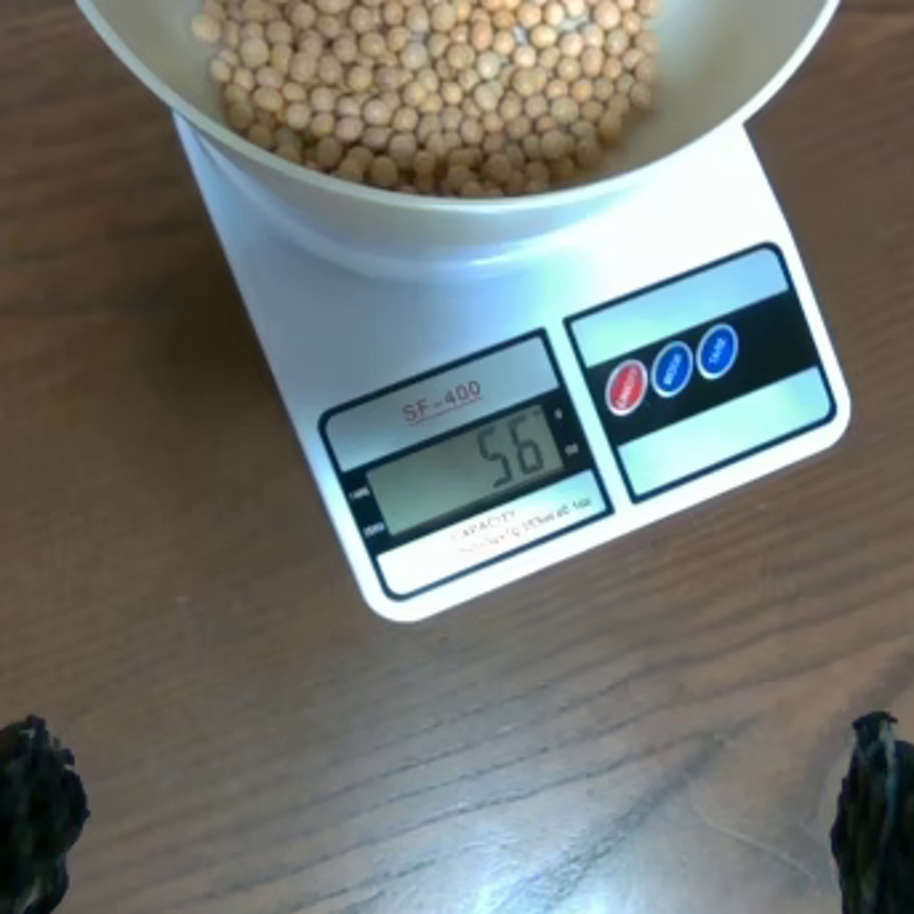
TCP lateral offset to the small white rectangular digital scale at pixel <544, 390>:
0.9 inches right
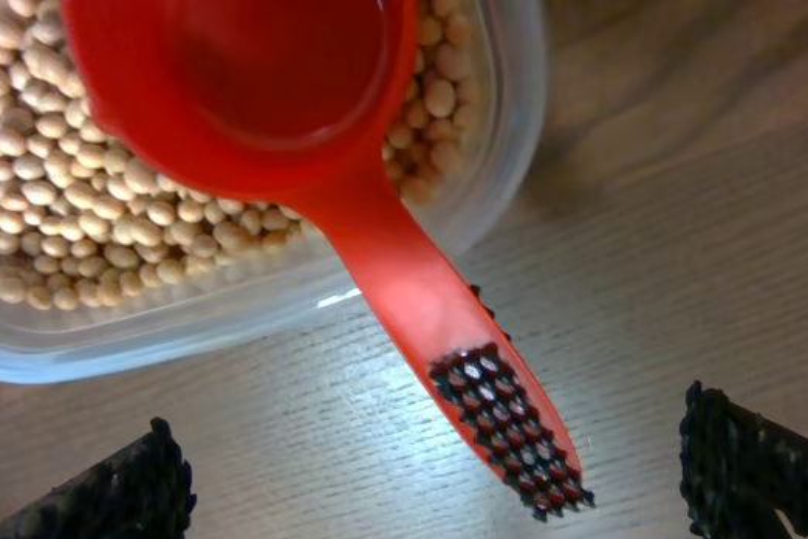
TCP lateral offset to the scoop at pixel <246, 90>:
1.4 inches left
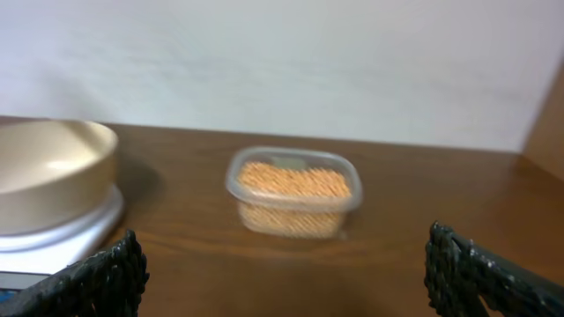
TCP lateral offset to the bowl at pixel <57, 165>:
11.4 inches left
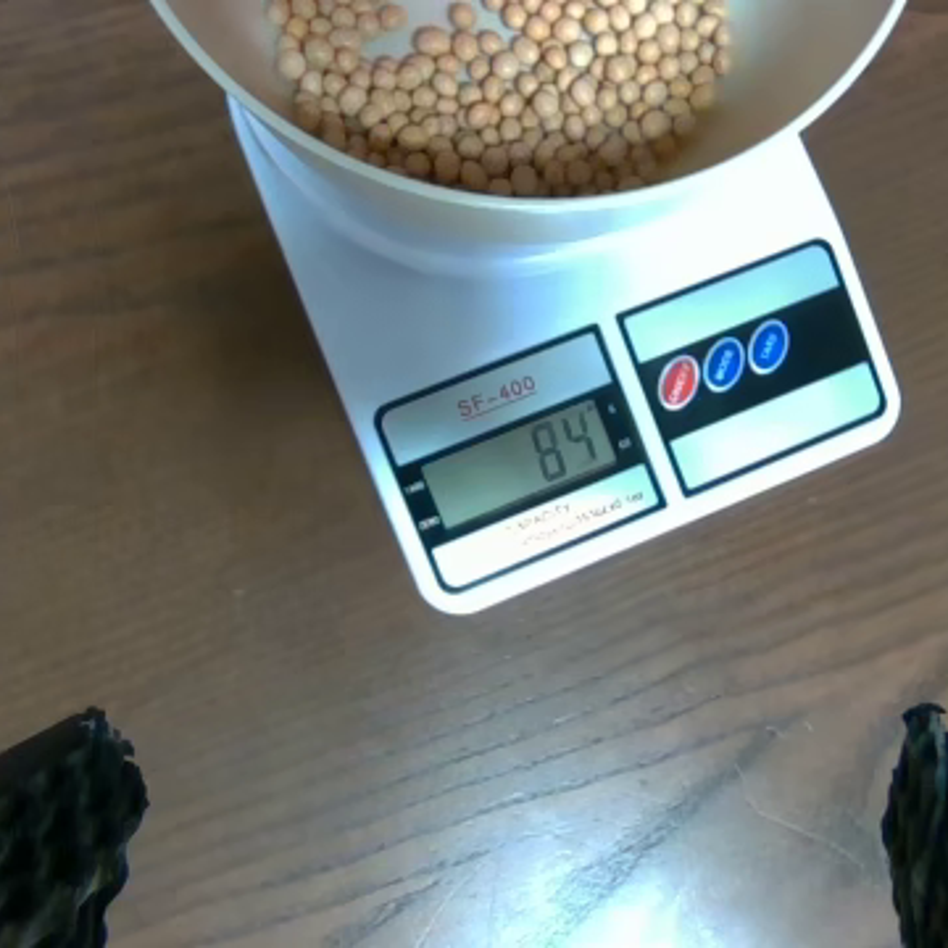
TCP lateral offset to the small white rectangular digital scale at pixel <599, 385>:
0.9 inches right
